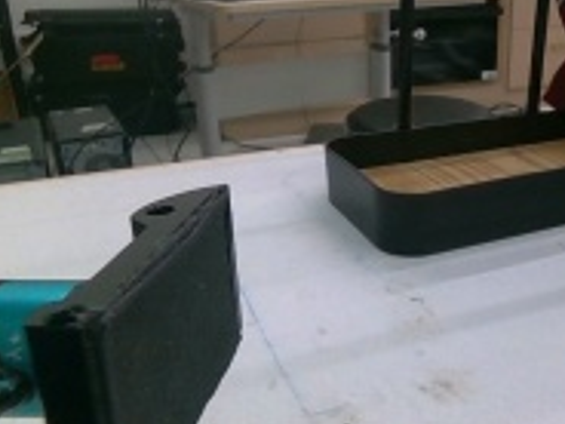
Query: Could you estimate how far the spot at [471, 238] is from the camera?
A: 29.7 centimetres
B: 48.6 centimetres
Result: A
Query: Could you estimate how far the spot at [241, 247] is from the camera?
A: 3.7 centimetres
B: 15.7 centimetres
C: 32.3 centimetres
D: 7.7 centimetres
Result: C
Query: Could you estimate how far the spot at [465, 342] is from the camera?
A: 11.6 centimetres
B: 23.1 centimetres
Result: B
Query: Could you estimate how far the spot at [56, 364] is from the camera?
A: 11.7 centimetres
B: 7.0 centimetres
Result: B
